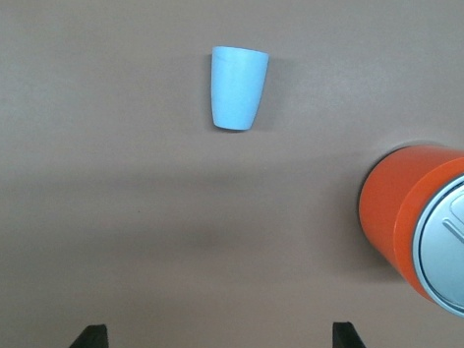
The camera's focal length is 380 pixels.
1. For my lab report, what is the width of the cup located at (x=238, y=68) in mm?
71
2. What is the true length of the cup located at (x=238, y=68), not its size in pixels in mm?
108
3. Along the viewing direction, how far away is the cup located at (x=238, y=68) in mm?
499
